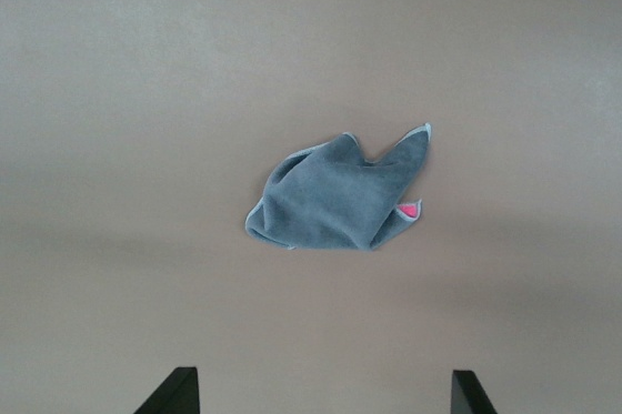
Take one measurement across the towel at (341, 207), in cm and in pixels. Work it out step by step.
Real span: about 14.0 cm
Opposite edges: (333, 140), (346, 248)
Span in the image = sqrt((346 - 333)^2 + (248 - 140)^2) = 109 px
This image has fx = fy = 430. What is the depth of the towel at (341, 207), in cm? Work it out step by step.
Depth = focal length * real span / span in the image = 430 * 14.0 / 109 = 55.2 cm
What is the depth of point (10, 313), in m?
0.592
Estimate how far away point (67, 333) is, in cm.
59.9
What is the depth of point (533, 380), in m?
0.611
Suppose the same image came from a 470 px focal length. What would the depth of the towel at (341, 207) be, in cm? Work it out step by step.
Depth = focal length * real span / span in the image = 470 * 14.0 / 109 = 60.4 cm
